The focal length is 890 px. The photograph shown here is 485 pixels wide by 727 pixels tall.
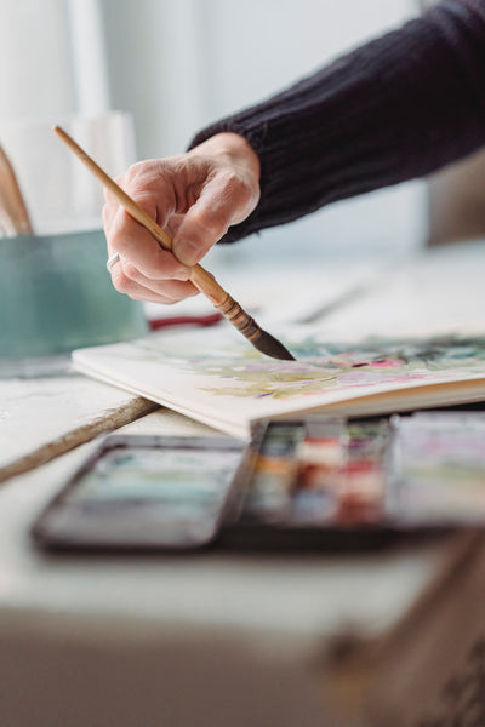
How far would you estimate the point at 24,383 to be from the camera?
64 centimetres

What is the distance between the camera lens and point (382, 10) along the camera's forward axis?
4.81 ft

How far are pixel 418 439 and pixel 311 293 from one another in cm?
67

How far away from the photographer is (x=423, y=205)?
1.55 meters

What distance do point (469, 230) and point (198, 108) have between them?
0.58 m

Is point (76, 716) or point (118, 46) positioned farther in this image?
point (118, 46)

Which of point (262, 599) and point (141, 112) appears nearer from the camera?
point (262, 599)

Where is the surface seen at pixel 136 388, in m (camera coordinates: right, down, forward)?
(-0.06, 0.02, 0.54)

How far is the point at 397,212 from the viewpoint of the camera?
1.54m

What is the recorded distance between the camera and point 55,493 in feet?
1.26

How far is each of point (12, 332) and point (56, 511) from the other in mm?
347

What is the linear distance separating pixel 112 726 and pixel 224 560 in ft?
0.21

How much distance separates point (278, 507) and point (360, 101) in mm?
574

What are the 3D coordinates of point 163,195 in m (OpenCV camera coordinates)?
(-0.05, -0.11, 0.57)

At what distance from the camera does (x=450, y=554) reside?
306 millimetres

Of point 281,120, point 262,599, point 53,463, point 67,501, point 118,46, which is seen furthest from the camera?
point 118,46

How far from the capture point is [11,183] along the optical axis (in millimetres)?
654

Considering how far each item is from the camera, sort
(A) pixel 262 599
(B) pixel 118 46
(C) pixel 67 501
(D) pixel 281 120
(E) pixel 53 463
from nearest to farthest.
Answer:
1. (A) pixel 262 599
2. (C) pixel 67 501
3. (E) pixel 53 463
4. (D) pixel 281 120
5. (B) pixel 118 46

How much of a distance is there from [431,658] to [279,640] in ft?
0.16

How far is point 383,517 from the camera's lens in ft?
1.04

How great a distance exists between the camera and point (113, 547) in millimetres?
315

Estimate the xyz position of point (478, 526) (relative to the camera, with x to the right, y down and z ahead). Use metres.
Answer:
(0.08, 0.06, 0.31)

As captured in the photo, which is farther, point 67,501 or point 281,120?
point 281,120
